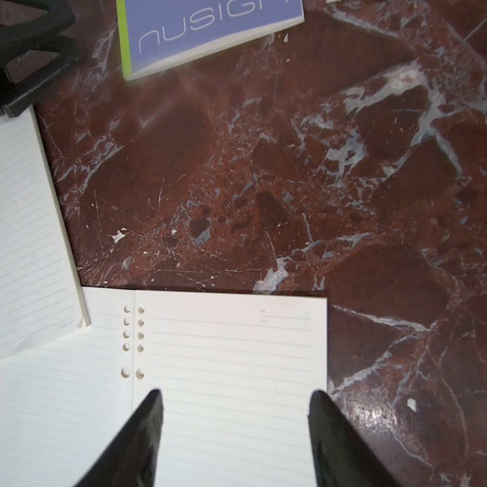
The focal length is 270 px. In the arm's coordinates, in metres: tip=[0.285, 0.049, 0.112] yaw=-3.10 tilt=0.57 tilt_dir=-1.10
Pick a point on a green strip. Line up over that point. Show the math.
Green strip: pixel (123, 37)
Going straight down, the gripper lands at: (275, 329)
Gap right in the image ≈ -0.125 m
Gap up in the image ≈ 0.218 m
Image right, in the arm's axes = (cos(yaw), sin(yaw)) = (cos(-3.10), sin(-3.10)) = (-0.999, -0.042)
Image up, in the arm's axes = (-sin(yaw), cos(yaw)) = (0.042, -0.999)
Move = gap right × image right + gap up × image up = -0.125 × (-0.999, -0.042) + 0.218 × (0.042, -0.999) = (0.134, -0.213) m
New position = tip + move = (0.285, 0.049) + (0.134, -0.213) = (0.419, -0.164) m
Length of the move = √(0.134² + (-0.213)²) = 0.252 m
Already lined up (within 0.02 m)? 0.252 ≥ 0.02, so no
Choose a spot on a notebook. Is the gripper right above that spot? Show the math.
Notebook: pixel (231, 354)
Going straight down, the gripper lands at: (275, 329)
Gap right in the image ≈ -0.032 m
Gap up in the image ≈ -0.020 m
Image right, in the arm's axes = (cos(yaw), sin(yaw)) = (cos(-3.10), sin(-3.10)) = (-0.999, -0.042)
Image up, in the arm's axes = (-sin(yaw), cos(yaw)) = (0.042, -0.999)
Move = gap right × image right + gap up × image up = -0.032 × (-0.999, -0.042) + (-0.020) × (0.042, -0.999) = (0.031, 0.021) m
New position = tip + move = (0.285, 0.049) + (0.031, 0.021) = (0.316, 0.070) m
Length of the move = √(0.031² + 0.021²) = 0.037 m
Lined up (within 0.02 m)? 0.037 ≥ 0.02, so no
